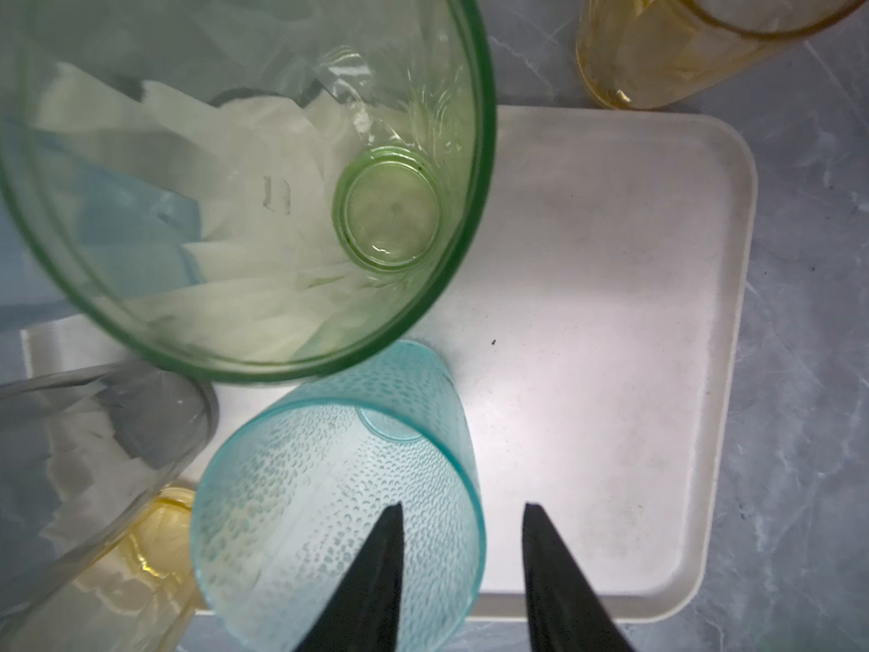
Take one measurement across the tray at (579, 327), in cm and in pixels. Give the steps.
Physical size: about 16.8 cm
Opposite edges: (430, 345), (729, 386)
Apparent size = sqrt((729 - 430)^2 + (386 - 345)^2) = 302 px
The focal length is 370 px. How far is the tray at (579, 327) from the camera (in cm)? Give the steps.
Distance from the camera = focal length * physical size / apparent size = 370 * 16.8 / 302 = 20.6 cm
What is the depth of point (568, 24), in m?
0.188
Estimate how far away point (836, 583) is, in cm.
23.4
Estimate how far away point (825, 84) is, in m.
0.193
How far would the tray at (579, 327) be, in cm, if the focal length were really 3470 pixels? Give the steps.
Distance from the camera = focal length * physical size / apparent size = 3470 * 16.8 / 302 = 193.0 cm
